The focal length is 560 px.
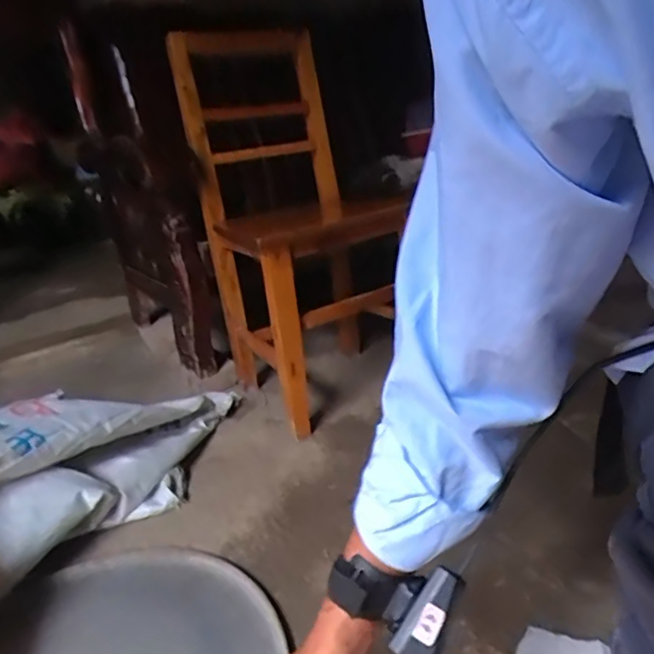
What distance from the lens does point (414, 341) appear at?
38.1cm

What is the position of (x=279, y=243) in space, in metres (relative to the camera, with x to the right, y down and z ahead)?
(-0.078, -0.137, 0.930)

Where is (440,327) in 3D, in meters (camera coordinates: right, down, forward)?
(0.074, 0.000, 0.370)

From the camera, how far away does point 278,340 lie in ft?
3.141

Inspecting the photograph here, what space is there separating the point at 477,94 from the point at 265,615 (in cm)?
62.4

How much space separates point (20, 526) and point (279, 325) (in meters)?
0.468

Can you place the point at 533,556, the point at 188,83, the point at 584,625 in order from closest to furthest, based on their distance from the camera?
the point at 584,625, the point at 533,556, the point at 188,83

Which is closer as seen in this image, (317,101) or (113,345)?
(317,101)

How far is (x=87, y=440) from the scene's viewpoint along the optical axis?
86.0 centimetres

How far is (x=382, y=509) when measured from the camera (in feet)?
1.313

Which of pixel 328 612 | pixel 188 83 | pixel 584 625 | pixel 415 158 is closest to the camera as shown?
pixel 328 612

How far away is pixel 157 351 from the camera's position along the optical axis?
1475 millimetres

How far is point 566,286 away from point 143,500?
762mm

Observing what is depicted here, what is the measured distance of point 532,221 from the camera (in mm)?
270

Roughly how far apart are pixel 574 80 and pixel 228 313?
1.026 metres

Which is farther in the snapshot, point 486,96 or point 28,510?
point 28,510

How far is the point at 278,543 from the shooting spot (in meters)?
0.791

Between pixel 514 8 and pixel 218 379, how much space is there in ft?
3.778

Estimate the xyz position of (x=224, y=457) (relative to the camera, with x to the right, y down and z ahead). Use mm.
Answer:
(-185, 235, 1015)

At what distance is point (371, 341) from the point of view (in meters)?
1.393

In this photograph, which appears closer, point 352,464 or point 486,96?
point 486,96

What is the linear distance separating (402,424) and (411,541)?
8.3cm

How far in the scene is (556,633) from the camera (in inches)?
23.20
